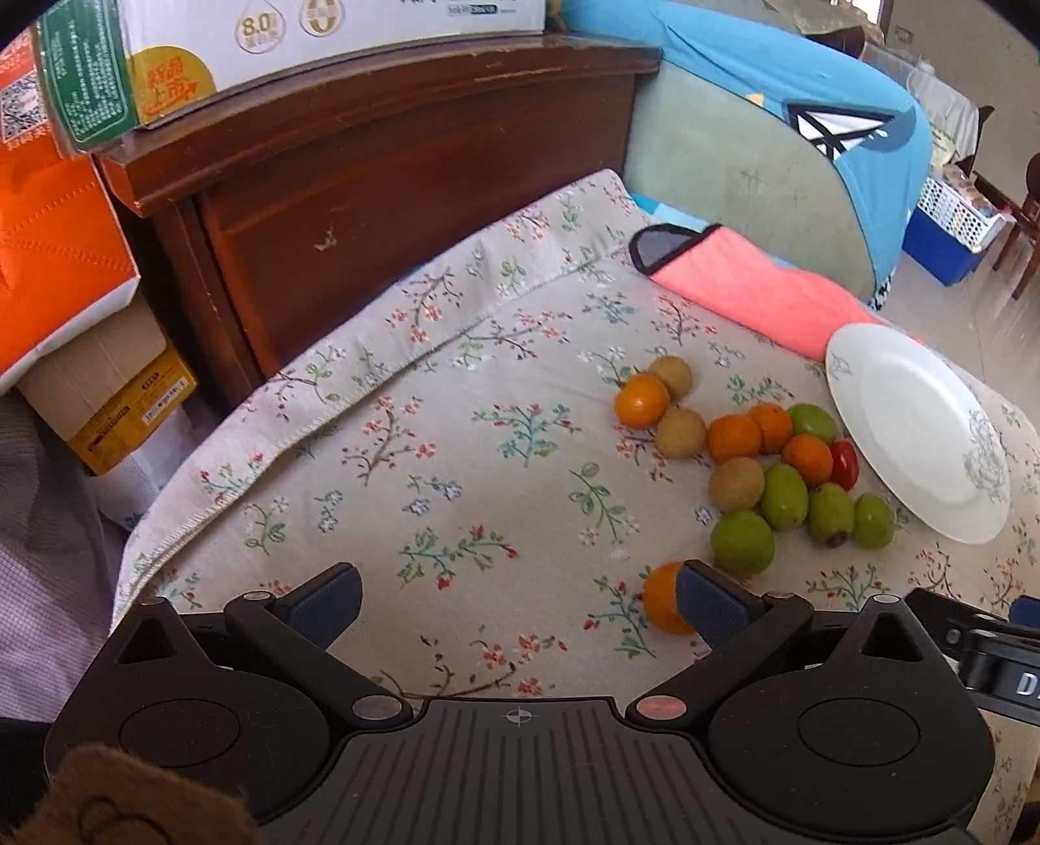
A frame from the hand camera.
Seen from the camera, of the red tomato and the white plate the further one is the white plate.
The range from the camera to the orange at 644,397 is 256mm.
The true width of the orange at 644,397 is 26mm.
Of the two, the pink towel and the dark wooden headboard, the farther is the pink towel.
